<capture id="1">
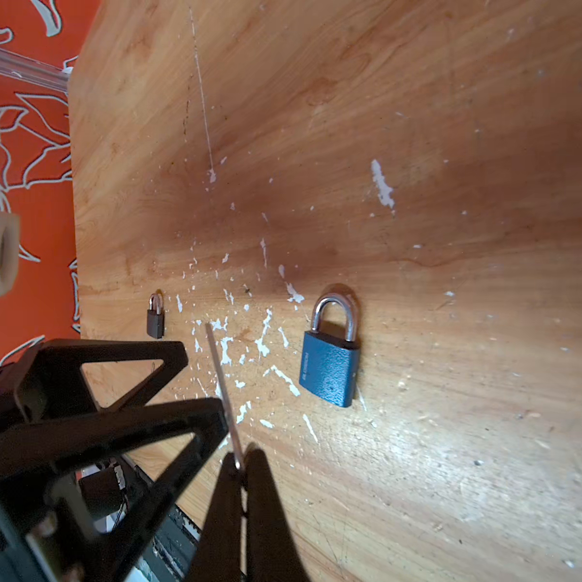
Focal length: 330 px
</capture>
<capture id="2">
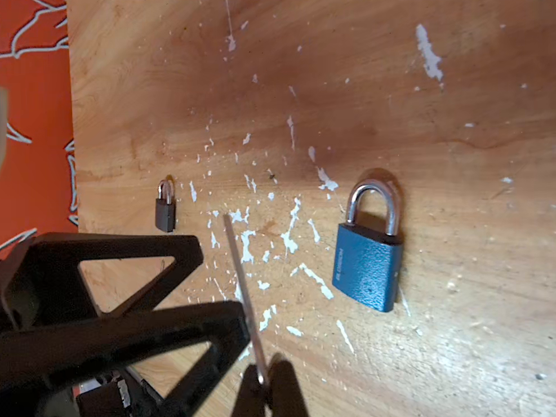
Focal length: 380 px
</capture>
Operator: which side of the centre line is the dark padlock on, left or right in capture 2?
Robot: left
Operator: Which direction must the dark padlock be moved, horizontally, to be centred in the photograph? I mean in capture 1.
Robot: right
